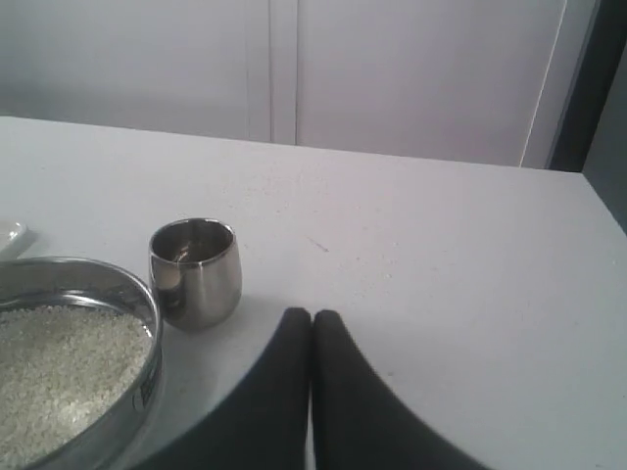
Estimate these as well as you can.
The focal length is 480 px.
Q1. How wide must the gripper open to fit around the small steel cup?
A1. ~0.078 meters

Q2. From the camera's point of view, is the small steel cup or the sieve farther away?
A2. the small steel cup

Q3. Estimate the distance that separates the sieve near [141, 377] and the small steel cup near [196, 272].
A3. ~0.094 meters

